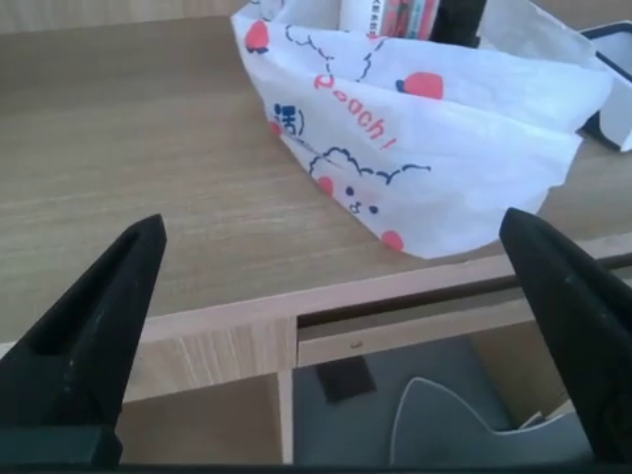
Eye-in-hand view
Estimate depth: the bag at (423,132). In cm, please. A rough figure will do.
28
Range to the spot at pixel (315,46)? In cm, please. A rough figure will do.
30
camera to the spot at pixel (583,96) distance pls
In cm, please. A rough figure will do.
28
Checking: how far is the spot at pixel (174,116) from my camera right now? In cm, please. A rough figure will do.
41
